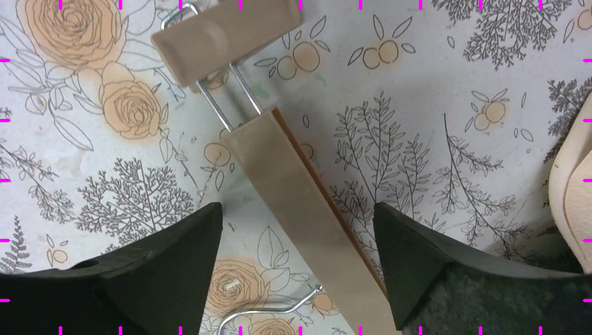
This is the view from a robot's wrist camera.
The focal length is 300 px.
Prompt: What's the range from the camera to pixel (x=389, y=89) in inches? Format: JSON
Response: {"answer_in": 5}

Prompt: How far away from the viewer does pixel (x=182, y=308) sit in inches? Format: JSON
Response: {"answer_in": 4}

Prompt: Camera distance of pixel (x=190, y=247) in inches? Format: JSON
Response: {"answer_in": 4}

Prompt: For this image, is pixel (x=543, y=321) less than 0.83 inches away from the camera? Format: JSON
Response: {"answer": false}

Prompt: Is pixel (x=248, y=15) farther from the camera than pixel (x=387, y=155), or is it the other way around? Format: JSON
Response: {"answer": "pixel (x=387, y=155)"}

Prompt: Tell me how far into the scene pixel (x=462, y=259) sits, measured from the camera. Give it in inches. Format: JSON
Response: {"answer_in": 3}

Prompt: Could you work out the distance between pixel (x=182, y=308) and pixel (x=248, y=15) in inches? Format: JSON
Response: {"answer_in": 4}

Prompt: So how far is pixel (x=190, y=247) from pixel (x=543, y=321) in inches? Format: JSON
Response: {"answer_in": 4}

